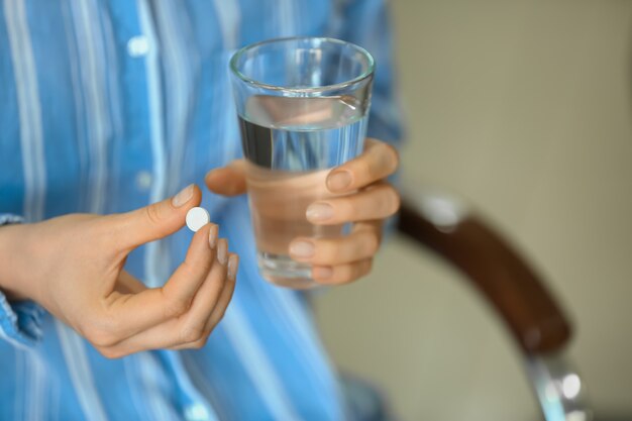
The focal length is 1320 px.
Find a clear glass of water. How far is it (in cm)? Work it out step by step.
Position in the image: (297, 136)
Edges: (277, 284), (311, 37)
Size in pixels = sqrt((311 - 277)**2 + (284 - 37)**2) = 249 px
True size ~ 14.5 cm
Distance from the camera = focal length * true size / size in pixels = 1320 * 14.5 / 249 = 76.9 cm
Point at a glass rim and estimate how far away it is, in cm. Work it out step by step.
Position in the image: (302, 89)
Edges: (230, 64), (375, 66)
Size in pixels = sqrt((375 - 230)**2 + (66 - 64)**2) = 145 px
True size ~ 8.3 cm
Distance from the camera = focal length * true size / size in pixels = 1320 * 8.3 / 145 = 75.6 cm
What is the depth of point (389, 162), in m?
0.83
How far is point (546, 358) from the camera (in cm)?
109.8
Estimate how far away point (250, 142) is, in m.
0.77
